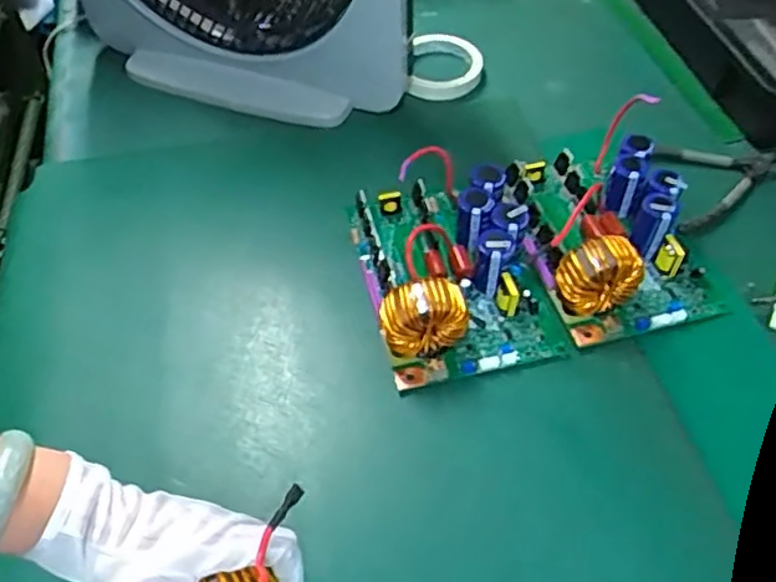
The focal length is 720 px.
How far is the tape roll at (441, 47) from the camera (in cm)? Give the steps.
Endpoints: (409, 76), (482, 76)
Actual size ~ 8.1 cm
Apparent size = 482 - 409 = 73 px
Distance = focal length * actual size / apparent size = 720 * 8.1 / 73 = 79.9 cm
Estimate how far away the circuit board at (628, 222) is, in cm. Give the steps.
Endpoints: (630, 97), (701, 320)
Actual size ~ 20.3 cm
Apparent size = sqrt((701 - 630)**2 + (320 - 97)**2) = 234 px
Distance = focal length * actual size / apparent size = 720 * 20.3 / 234 = 62.5 cm
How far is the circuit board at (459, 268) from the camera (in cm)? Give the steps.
Endpoints: (422, 147), (489, 372)
Actual size ~ 19.6 cm
Apparent size = sqrt((489 - 422)**2 + (372 - 147)**2) = 235 px
Distance = focal length * actual size / apparent size = 720 * 19.6 / 235 = 60.1 cm
